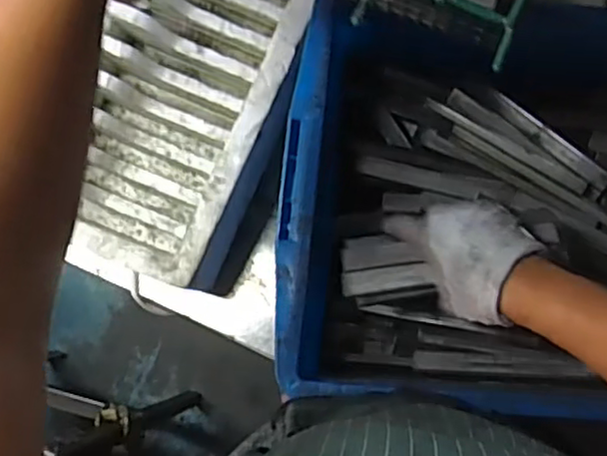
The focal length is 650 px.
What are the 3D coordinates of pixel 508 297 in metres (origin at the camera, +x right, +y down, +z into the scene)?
(0.150, 0.051, 0.455)

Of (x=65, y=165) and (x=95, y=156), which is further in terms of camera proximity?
(x=95, y=156)

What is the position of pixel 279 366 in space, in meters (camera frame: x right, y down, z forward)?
(-0.018, 0.111, 0.519)

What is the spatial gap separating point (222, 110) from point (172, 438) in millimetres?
808

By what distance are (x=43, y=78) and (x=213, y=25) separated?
378 mm

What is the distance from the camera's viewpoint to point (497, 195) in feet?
1.993

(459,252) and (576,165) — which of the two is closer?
(459,252)

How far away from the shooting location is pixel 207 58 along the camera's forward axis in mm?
672

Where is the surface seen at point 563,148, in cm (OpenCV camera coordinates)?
(25.4, -7.8, 60.9)

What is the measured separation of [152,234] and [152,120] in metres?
0.117

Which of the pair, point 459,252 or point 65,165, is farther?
point 459,252

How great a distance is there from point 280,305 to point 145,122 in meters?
0.291

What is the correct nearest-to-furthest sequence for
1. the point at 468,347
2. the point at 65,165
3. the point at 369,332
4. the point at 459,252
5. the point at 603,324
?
the point at 65,165, the point at 603,324, the point at 459,252, the point at 468,347, the point at 369,332

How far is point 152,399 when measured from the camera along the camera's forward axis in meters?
1.303

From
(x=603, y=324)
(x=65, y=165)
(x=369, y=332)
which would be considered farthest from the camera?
(x=369, y=332)

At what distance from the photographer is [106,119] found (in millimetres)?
666

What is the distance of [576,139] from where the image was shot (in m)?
0.624

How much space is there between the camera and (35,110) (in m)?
0.322

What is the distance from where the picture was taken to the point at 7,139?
0.312m

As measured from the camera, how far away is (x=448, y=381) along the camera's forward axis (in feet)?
1.984

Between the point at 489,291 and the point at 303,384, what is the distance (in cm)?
16.4

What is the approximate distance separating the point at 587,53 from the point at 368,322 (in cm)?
34.5

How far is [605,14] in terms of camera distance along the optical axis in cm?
60.8
